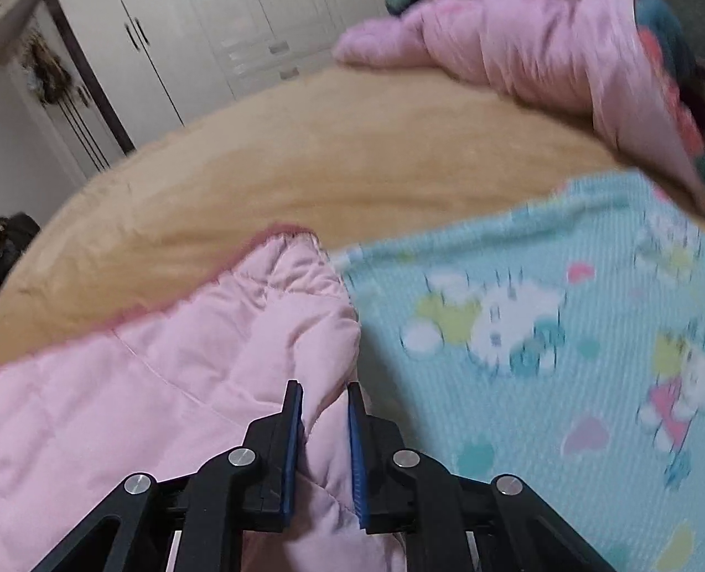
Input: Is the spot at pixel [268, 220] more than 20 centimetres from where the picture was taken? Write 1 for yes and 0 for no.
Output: 1
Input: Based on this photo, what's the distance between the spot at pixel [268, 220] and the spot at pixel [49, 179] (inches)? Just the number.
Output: 122.8
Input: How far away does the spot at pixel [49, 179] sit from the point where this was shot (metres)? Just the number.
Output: 1.981
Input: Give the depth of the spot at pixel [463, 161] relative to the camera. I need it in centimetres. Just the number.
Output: 40.0
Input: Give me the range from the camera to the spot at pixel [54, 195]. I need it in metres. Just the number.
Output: 2.029
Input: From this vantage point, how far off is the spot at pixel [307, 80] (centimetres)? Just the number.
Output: 112.2
